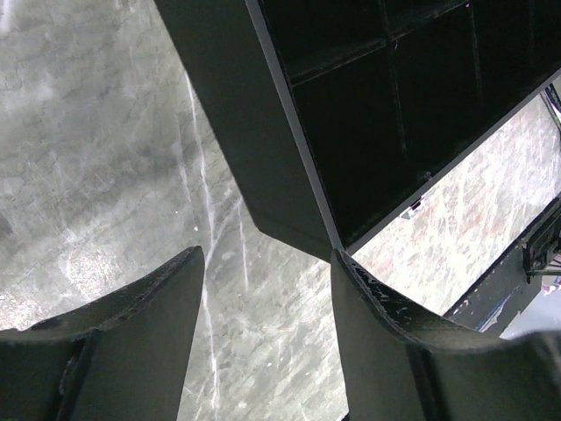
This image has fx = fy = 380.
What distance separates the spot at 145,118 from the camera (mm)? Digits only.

195

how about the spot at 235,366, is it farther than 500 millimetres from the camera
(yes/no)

no

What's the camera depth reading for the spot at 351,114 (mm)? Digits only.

233

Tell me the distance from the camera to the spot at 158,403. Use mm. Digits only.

95

